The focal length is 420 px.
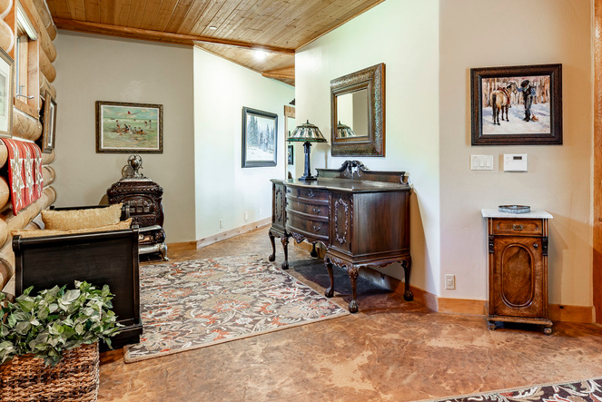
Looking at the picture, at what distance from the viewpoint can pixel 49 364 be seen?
217cm

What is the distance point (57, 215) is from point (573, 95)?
3.91 metres

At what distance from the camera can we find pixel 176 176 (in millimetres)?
5818

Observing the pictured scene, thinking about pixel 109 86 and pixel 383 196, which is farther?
pixel 109 86

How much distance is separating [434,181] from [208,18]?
316 centimetres

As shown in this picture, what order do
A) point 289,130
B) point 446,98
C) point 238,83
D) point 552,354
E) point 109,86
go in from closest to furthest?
point 552,354 < point 446,98 < point 109,86 < point 238,83 < point 289,130

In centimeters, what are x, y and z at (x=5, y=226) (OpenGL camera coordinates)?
(-167, -13, -272)

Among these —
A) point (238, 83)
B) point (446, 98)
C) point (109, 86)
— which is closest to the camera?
point (446, 98)

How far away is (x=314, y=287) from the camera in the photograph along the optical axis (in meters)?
4.03

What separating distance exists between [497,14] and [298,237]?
2.69m

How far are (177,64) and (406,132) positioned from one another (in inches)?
138

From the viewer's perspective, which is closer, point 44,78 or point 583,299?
point 583,299

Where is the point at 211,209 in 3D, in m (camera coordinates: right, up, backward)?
(-1.23, -0.09, -6.24)

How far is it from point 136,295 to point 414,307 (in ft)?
6.74

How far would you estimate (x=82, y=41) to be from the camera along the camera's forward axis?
530cm

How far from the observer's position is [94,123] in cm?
546

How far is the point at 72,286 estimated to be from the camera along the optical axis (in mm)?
2778

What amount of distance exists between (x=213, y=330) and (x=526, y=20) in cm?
324

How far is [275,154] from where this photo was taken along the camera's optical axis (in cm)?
801

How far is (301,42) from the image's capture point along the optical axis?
5.41m

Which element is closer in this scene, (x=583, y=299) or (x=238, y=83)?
(x=583, y=299)

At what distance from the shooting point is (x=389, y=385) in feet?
7.55

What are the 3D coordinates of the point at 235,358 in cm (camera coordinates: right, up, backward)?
(-37, -95, -275)
